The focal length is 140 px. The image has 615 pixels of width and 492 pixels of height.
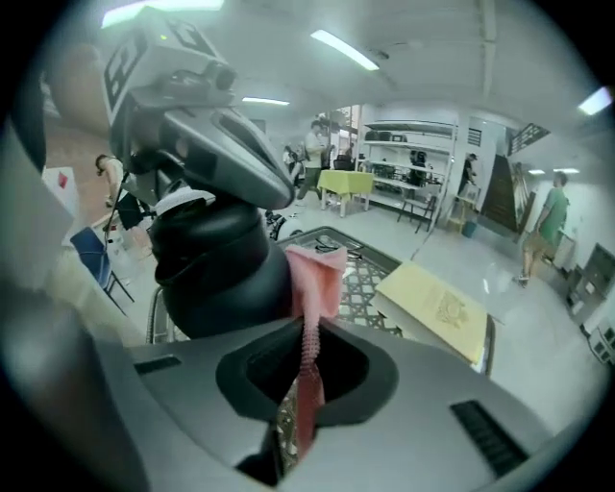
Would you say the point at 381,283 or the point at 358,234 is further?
the point at 358,234

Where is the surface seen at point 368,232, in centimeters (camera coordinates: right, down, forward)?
(82.6, -21.0, 198.5)

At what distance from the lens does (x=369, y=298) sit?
304 mm

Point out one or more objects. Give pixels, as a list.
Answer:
- black kettle [216, 274]
- pink cloth [312, 280]

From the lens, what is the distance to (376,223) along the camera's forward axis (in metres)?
2.273

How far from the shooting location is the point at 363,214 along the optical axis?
2611 mm

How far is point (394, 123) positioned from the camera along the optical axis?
6.654ft

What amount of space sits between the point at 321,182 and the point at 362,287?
98.06 inches

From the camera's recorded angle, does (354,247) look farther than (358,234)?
No

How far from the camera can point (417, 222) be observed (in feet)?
7.804

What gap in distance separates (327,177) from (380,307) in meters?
2.471

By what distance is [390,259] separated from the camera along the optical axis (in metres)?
0.402

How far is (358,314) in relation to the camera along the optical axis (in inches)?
10.53

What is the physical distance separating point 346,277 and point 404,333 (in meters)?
0.184

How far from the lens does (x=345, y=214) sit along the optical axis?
8.472 ft

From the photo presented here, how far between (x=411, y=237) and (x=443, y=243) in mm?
541

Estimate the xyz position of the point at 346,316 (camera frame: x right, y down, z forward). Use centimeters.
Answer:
(7.0, 13.7, 26.5)

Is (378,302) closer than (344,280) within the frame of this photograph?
Yes
